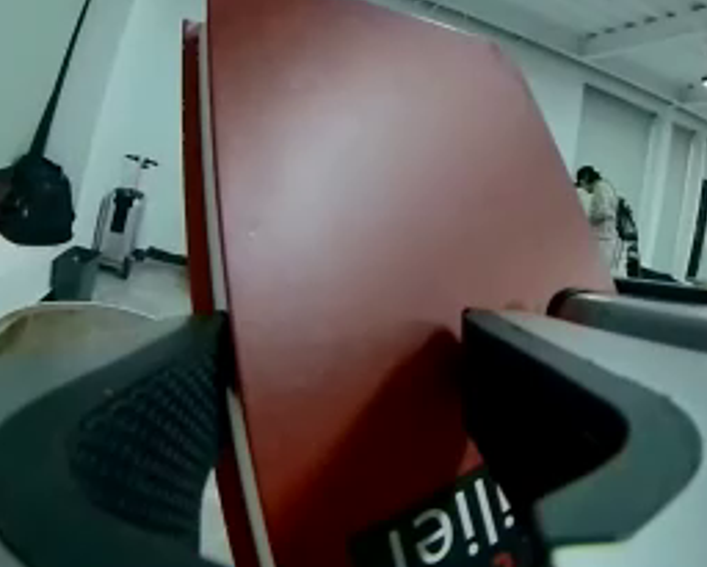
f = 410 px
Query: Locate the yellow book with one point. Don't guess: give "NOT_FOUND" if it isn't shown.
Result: NOT_FOUND
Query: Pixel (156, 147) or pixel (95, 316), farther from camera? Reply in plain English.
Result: Checking pixel (156, 147) against pixel (95, 316), the farther from the camera turns out to be pixel (156, 147).
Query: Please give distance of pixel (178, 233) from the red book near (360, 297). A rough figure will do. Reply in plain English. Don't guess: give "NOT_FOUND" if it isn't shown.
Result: The distance of pixel (178, 233) from the red book near (360, 297) is about 3.3 m.
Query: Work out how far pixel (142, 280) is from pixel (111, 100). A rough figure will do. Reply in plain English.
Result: Taking depth into account, pixel (142, 280) and pixel (111, 100) are 1.3 m apart.
